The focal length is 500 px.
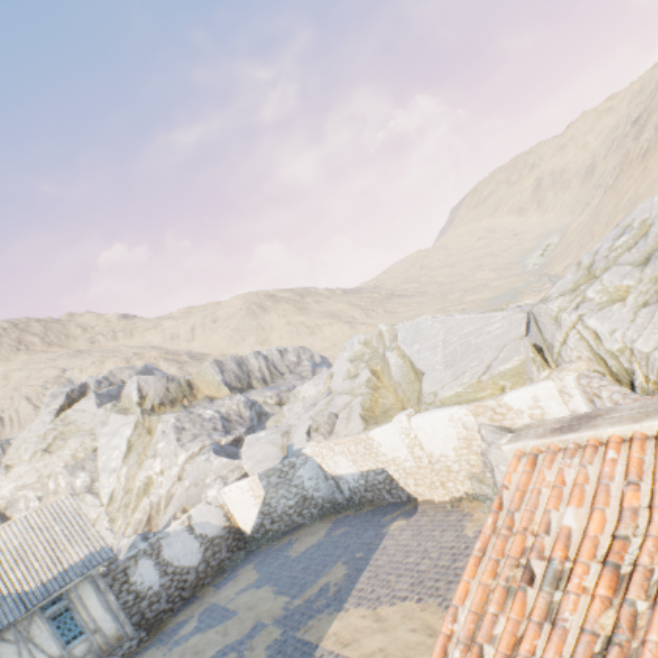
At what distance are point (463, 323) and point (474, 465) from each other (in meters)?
8.15

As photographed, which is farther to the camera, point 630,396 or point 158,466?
point 158,466

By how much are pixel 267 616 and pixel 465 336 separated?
12.8 metres

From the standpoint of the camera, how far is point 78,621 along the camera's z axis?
17.9 meters

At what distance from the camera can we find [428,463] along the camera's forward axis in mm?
16111

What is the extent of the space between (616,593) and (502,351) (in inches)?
599

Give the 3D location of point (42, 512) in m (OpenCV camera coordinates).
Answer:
(-11.20, 7.32, 20.07)

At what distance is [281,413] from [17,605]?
2362 cm

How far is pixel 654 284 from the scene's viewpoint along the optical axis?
1139 centimetres

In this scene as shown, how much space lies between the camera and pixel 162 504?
31257mm

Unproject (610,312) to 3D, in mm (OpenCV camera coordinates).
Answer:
(6807, -369, 11584)

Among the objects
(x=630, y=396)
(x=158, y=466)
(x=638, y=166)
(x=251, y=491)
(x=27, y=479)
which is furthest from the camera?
(x=638, y=166)

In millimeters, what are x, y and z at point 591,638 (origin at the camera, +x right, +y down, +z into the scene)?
(1508, 1774, 2593)

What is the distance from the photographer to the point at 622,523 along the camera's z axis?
9.82 feet

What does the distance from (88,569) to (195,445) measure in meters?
14.5

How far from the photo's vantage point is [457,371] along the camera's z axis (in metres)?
18.9

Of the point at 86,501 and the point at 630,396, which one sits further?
the point at 86,501

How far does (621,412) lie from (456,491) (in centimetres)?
1289

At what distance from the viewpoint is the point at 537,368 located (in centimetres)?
1431

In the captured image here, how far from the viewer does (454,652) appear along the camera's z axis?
10.6 feet

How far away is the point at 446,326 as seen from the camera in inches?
888

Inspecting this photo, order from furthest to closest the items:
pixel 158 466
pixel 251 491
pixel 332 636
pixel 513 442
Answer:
pixel 158 466 → pixel 251 491 → pixel 332 636 → pixel 513 442

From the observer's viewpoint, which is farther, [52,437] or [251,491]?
[52,437]
